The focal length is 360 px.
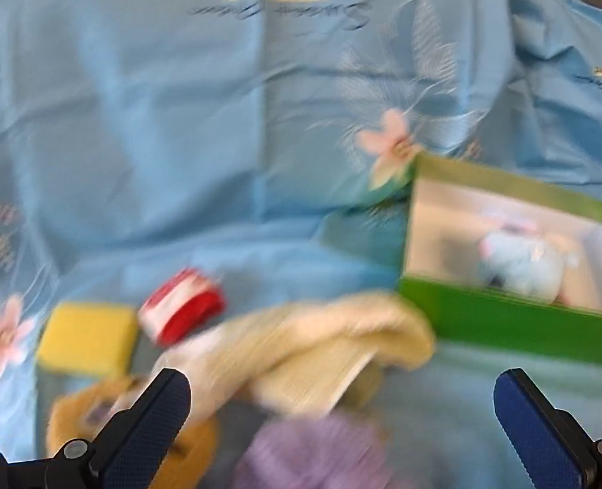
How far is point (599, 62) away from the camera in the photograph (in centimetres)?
37.0

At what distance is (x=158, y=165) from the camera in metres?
0.33

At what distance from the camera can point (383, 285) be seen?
0.33m

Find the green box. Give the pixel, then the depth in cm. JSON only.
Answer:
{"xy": [524, 322], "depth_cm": 23.7}

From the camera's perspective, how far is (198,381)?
192 millimetres

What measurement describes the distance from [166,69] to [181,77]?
0.057ft

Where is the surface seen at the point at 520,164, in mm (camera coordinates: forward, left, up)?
(488, -341, 131)

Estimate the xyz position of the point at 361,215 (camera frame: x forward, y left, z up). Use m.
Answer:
(0.414, -0.069, 0.034)

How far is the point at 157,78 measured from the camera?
291mm

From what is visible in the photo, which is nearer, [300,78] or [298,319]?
[298,319]

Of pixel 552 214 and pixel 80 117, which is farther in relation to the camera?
pixel 552 214

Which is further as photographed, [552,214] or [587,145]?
[587,145]

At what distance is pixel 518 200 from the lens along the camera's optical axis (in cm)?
37.3

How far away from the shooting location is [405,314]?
0.25 metres

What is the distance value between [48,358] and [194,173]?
22.2 centimetres

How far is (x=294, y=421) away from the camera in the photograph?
0.19m

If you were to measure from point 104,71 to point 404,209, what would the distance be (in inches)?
14.31

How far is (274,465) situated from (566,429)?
164 mm
